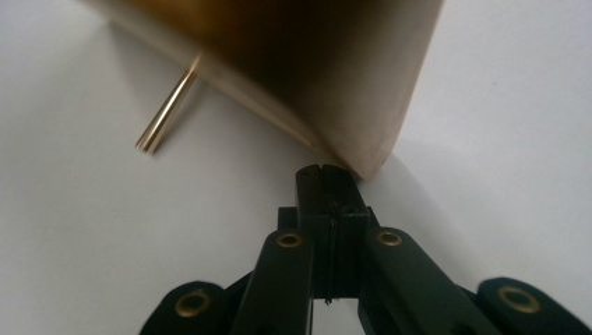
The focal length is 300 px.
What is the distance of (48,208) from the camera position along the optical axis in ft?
0.412

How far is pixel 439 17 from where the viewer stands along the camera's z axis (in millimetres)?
170

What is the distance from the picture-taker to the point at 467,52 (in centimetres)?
16.1

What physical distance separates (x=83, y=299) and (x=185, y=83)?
10.3cm

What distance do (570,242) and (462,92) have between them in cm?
7.8

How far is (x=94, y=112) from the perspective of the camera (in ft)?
0.478

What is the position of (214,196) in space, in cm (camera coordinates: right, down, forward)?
(-3.4, 1.2, 12.9)

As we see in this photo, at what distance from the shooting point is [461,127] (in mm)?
142

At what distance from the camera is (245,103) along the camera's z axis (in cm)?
14.5

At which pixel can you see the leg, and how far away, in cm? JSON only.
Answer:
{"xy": [168, 110], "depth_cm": 14.6}

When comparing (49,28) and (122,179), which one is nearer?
(122,179)

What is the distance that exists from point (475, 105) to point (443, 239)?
7.1 centimetres

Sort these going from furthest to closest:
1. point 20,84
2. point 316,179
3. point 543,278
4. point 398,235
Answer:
point 20,84 > point 543,278 > point 316,179 > point 398,235

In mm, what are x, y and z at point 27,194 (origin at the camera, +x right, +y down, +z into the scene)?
(-114, 12, 128)

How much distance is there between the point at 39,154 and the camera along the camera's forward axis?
5.36 inches

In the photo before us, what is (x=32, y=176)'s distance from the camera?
132 millimetres

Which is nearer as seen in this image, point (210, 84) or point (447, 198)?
point (447, 198)
